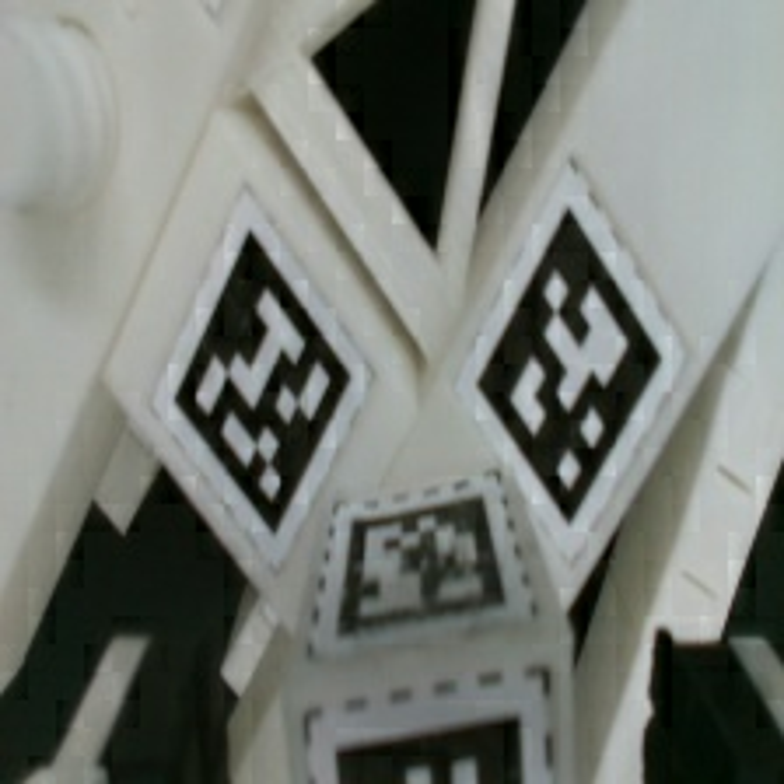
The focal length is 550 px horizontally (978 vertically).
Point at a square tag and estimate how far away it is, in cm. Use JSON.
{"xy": [425, 561], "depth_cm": 7.0}
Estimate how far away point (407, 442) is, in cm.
8.6
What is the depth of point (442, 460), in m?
0.086
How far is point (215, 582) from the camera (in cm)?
19.0
